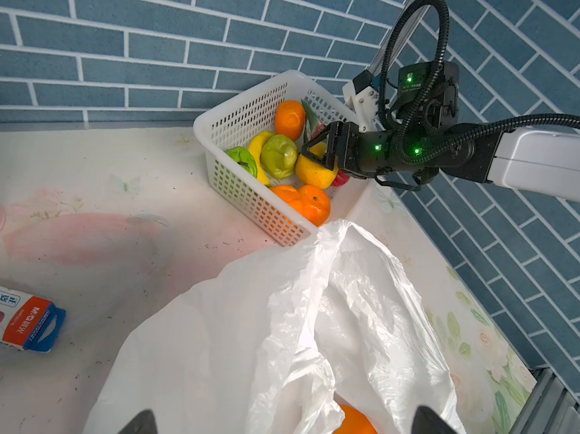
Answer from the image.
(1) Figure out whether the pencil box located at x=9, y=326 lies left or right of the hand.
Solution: Left.
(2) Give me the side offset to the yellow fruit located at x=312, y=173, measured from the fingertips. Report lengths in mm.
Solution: Right by 48 mm.
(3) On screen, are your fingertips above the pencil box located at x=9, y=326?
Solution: No.
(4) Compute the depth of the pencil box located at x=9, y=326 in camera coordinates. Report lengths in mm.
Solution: 295 mm.
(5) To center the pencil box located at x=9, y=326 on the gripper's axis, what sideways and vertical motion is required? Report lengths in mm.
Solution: Left by 274 mm, down by 112 mm.
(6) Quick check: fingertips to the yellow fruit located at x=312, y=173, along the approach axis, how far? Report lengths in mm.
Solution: 433 mm.
